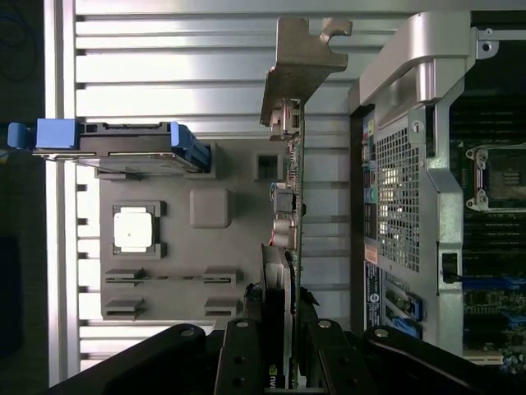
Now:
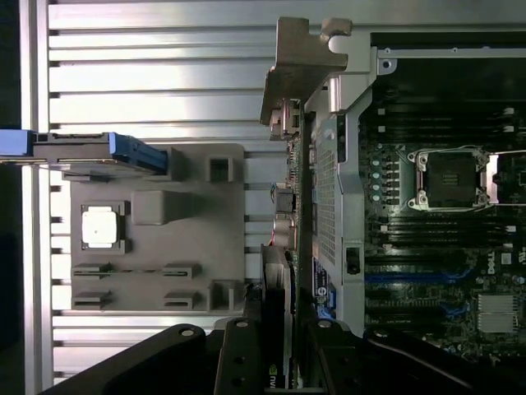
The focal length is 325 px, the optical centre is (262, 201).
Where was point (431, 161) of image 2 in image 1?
[492, 158]
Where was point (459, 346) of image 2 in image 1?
[520, 357]
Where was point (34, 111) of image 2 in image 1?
[60, 103]
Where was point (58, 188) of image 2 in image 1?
[85, 186]
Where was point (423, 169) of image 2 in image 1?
[483, 167]
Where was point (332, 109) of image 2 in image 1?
[422, 98]
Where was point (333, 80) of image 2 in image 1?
[423, 65]
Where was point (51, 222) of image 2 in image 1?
[77, 224]
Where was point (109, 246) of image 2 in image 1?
[144, 250]
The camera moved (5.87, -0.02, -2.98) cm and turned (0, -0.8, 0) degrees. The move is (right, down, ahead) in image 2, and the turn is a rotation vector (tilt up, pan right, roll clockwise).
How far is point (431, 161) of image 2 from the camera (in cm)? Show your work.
Match in image 1: (492, 158)
Lens distortion: small
Without the rotation = (492, 158) rotated by (0, 0.8, 0) degrees = (499, 158)
Shift in x = 499 - 431 = 68 px
Pixels from centre = 499 - 262 = 237 px
Depth = (focal length × move right - pixels from centre × move ahead) / shift = (325 × 5.87 - 237 × (-2.98)) / 68 = (1907.75 - (-706.26)) / 68 = 2614.01 / 68 = 38.4 cm
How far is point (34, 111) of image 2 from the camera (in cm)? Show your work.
Match in image 1: (60, 103)
Lens distortion: small
Without the rotation = (60, 103) rotated by (0, 0.8, 0) degrees = (66, 104)
Shift in x = 66 - 34 = 32 px
Pixels from centre = 66 - 262 = -196 px
Depth = (focal length × move right - pixels from centre × move ahead) / shift = (325 × 5.87 - (-196) × (-2.98)) / 32 = (1907.75 - 584.08) / 32 = 1323.67 / 32 = 41.4 cm
